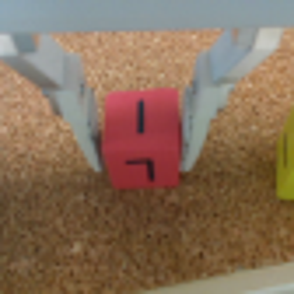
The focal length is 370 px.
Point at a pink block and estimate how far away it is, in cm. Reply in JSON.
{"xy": [141, 145], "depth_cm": 15.0}
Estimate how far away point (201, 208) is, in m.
0.176
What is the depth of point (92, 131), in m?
0.165
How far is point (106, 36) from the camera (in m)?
0.244
